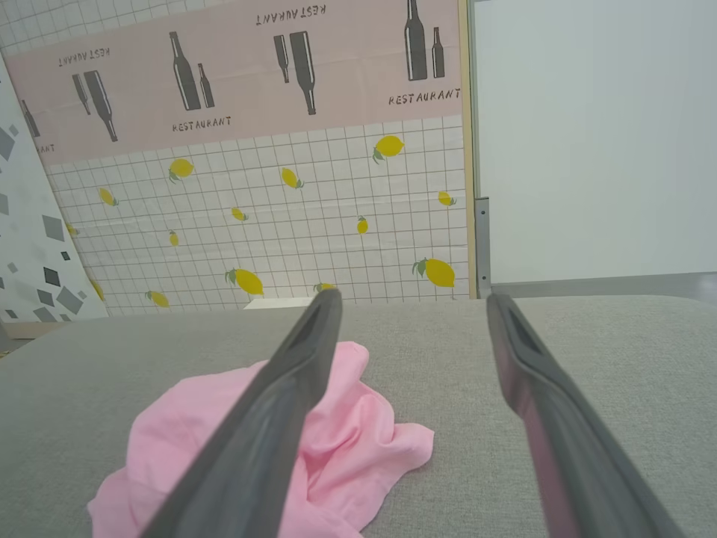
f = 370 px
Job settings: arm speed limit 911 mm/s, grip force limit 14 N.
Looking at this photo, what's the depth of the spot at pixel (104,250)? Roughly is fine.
approx. 127 cm

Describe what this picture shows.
A gripper's two grey fingers reach over a grey surface with a crumpled pink cloth on it, in front of a panel printed with lemons, bottles and the word RESTAURANT, and a plain white panel.

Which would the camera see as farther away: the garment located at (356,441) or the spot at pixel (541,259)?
the spot at pixel (541,259)

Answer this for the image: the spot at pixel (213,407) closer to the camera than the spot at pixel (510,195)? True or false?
true

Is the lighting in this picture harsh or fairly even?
The lighting is fairly even and soft, with no harsh shadows.

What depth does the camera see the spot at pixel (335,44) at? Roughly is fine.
approx. 87 cm

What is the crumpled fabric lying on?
A grey surface

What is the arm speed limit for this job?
The arm speed limit is 911 mm/s.

